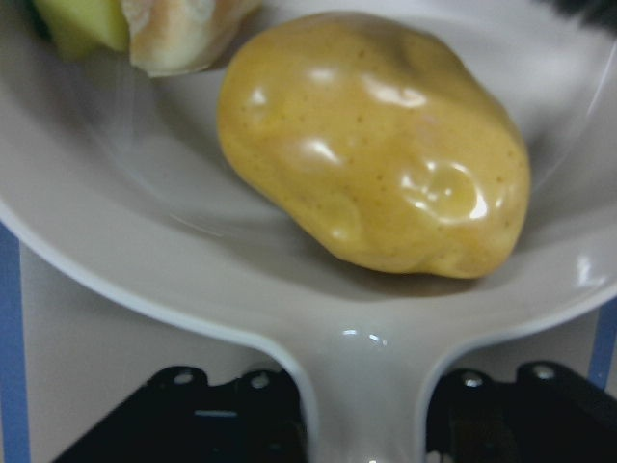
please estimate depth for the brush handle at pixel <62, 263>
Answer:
I can't see the brush handle here.
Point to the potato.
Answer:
<376, 144>
